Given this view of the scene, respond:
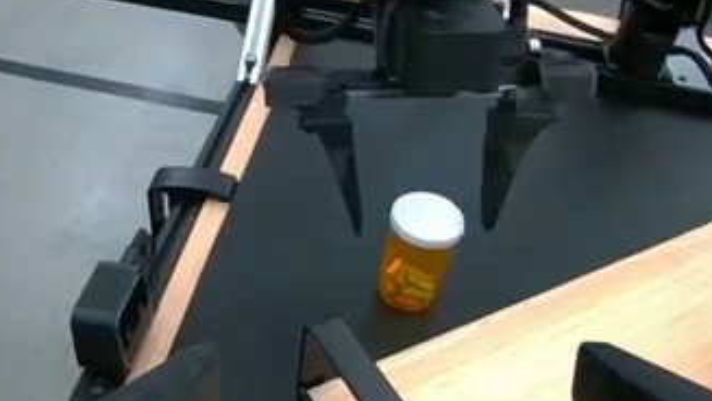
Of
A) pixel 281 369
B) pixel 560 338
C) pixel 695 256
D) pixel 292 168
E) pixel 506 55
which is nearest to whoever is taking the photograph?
pixel 560 338

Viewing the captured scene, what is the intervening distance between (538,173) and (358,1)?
11.45 inches

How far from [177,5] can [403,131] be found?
0.976 feet

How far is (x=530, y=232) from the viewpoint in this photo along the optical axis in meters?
0.534

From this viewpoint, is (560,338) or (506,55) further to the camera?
(506,55)

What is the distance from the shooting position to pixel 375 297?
1.511 ft

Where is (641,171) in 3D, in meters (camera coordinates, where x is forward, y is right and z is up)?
(0.621, 0.246, 0.024)

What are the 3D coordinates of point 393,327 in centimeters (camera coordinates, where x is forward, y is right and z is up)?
(44.3, 2.3, -8.1)

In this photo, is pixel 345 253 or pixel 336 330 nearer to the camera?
pixel 336 330

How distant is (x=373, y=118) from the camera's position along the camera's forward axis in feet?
2.046

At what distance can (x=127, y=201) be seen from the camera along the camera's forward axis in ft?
5.753

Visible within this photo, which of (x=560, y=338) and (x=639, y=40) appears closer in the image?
(x=560, y=338)

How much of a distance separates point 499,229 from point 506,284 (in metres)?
0.057

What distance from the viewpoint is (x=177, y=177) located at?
20.45 inches

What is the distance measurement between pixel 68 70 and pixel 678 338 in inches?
87.78

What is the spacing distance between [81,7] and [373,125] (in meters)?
2.239

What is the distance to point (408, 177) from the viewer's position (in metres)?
0.566

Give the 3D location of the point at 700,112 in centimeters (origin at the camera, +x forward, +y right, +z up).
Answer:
(71.6, 34.1, 8.6)

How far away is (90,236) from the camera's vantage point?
1640 mm

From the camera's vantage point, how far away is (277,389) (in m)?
0.394

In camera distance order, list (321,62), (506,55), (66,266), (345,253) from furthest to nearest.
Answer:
(66,266), (321,62), (345,253), (506,55)

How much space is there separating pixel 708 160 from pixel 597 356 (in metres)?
0.621

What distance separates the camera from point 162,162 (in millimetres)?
1897
